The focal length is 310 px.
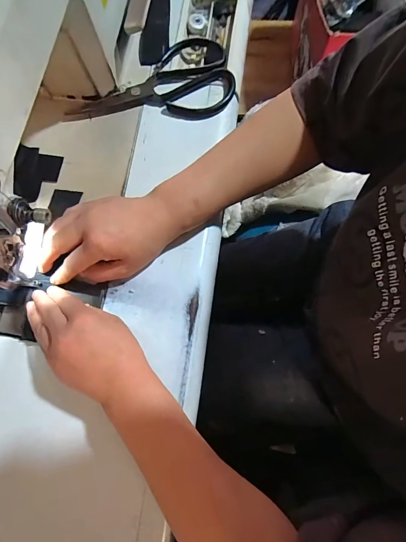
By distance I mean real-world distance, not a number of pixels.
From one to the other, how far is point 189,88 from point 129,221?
23.2 cm

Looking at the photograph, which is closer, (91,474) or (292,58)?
(91,474)

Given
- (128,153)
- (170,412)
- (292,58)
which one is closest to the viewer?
(170,412)

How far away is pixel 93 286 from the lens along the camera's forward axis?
36.4cm

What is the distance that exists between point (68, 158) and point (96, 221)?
15.1 cm

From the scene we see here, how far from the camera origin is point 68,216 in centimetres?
33.6

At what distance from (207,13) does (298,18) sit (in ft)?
1.558

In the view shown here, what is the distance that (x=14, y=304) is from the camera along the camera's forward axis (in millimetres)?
356

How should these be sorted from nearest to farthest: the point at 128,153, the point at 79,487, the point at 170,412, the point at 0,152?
the point at 0,152 < the point at 170,412 < the point at 79,487 < the point at 128,153

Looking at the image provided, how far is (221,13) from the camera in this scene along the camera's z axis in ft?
1.652

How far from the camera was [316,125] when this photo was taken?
0.359m

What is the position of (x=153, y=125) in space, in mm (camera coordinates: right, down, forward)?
(-68, -188, 431)

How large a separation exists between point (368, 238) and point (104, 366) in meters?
0.272

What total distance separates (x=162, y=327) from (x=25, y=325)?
0.165 metres

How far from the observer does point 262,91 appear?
89.8cm

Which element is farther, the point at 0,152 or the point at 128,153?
the point at 128,153

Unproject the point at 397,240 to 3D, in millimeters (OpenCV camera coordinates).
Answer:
(163, -24, 287)

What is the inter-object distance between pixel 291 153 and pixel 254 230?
407 millimetres

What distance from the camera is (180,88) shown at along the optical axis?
446 mm

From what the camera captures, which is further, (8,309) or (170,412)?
(8,309)

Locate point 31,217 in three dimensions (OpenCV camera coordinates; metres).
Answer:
(-0.147, -0.044, 0.260)

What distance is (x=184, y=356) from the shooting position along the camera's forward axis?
0.343 m

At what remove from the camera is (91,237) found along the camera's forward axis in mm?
317
